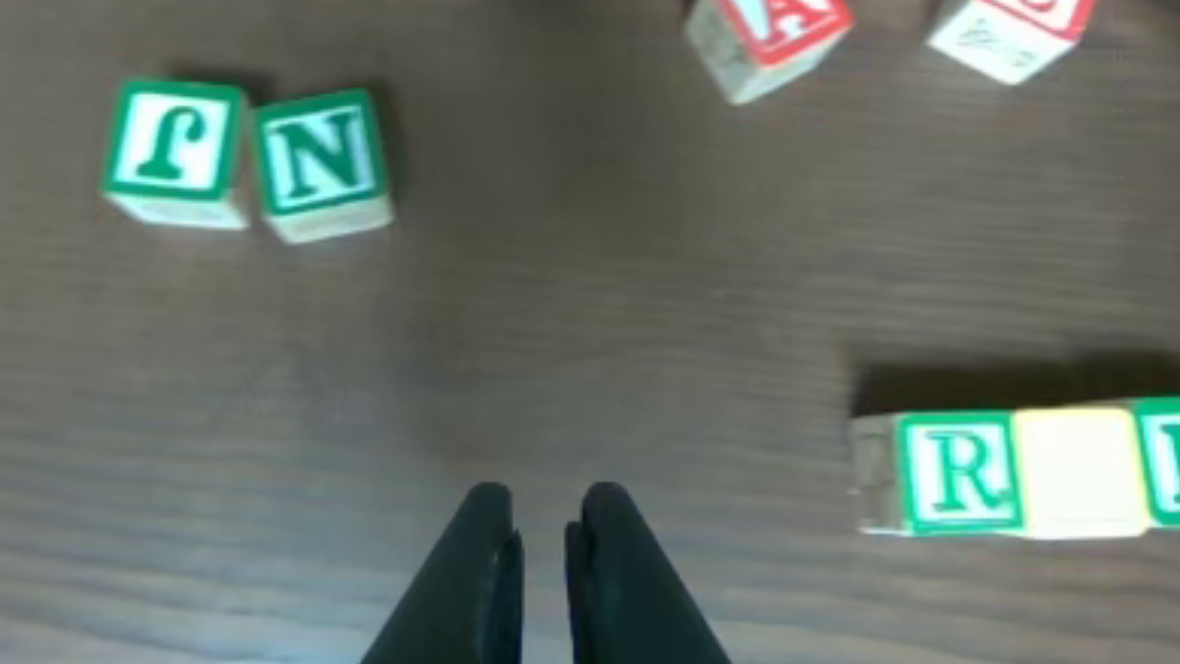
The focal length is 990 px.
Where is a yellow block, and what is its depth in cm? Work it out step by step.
Position in the image: (1081, 465)
Edge pixels: (1076, 410), (1085, 537)
Size in the image = √((1085 - 1076)² + (537 - 410)²) = 127 px
Actual size ≈ 2.9 cm
Distance = focal length · actual size / size in the image = 990 · 2.9 / 127 = 22.6 cm
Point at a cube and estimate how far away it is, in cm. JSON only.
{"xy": [768, 19], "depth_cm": 25.8}
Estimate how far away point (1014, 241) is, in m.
0.279
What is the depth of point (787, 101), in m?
0.285
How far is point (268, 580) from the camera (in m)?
0.244
